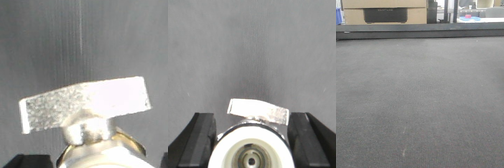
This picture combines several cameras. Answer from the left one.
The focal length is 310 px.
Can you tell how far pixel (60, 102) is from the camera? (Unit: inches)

4.6 in.

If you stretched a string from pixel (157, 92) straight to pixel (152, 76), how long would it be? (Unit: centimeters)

1.1 cm.

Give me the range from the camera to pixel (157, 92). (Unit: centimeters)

20.7 cm.

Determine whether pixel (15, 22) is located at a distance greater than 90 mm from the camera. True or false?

True.

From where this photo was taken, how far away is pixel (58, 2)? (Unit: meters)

0.224 m.

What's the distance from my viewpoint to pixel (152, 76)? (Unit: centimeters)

20.6 cm.

